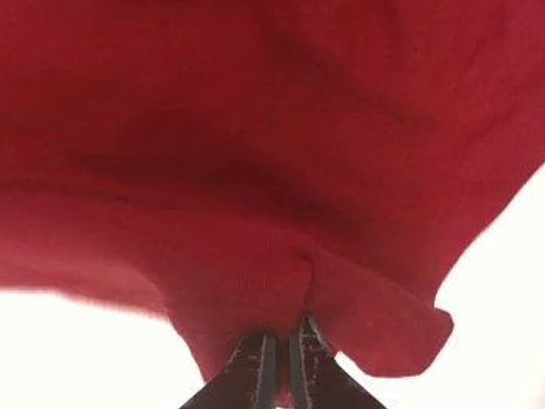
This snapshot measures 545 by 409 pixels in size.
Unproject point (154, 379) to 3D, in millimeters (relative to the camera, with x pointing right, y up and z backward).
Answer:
(-56, -83, -279)

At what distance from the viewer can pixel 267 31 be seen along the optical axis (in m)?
0.245

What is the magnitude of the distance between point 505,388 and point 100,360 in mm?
197

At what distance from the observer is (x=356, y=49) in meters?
0.244

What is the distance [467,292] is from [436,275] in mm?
20

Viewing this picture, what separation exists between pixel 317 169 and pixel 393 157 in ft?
0.106

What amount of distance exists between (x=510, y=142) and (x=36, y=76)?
198mm

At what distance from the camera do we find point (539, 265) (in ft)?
0.900

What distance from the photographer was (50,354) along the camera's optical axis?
0.275 metres

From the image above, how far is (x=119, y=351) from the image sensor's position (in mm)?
276

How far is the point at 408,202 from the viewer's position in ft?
0.855

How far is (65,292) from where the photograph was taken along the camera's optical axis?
262 mm

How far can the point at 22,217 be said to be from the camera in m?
0.239

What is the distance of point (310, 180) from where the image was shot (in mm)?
259

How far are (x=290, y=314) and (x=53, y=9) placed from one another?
167 millimetres

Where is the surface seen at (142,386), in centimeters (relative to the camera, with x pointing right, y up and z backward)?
(-6.2, -8.7, -28.0)

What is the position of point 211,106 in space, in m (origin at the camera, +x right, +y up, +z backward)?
(-0.025, 0.040, -0.254)

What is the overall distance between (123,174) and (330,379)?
7.03 inches
